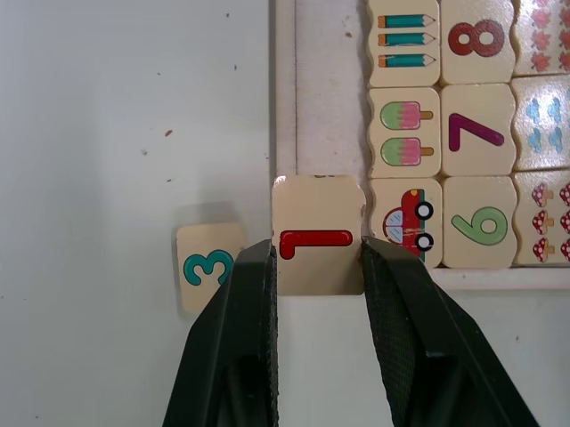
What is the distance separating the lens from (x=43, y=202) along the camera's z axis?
148mm

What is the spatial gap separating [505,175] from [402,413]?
0.348 feet

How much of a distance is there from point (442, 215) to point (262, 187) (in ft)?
0.235

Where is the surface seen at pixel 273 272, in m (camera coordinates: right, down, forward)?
(-0.003, 0.015, 0.086)

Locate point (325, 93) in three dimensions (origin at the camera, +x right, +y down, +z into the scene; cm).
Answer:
(1.6, -4.8, 14.1)

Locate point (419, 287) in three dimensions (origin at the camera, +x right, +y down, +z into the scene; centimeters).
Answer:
(2.7, 1.5, 7.1)

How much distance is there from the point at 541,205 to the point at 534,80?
0.160ft

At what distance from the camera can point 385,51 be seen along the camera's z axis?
13.7 centimetres

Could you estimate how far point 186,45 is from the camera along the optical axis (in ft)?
0.480

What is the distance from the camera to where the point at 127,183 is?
14.6cm

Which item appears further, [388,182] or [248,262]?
[388,182]

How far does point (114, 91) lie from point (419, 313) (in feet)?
0.478

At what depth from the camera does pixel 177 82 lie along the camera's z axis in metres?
0.146

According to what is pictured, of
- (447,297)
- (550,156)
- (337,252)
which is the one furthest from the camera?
(550,156)

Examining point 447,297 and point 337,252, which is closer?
point 447,297

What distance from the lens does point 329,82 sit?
14.1cm

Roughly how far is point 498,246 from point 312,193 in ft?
0.278

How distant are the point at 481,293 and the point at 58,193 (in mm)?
180

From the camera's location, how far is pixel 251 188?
5.66 inches

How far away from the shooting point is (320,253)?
0.097 m

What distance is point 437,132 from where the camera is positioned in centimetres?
13.6

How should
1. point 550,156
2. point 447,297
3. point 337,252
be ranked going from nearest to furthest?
point 447,297 → point 337,252 → point 550,156
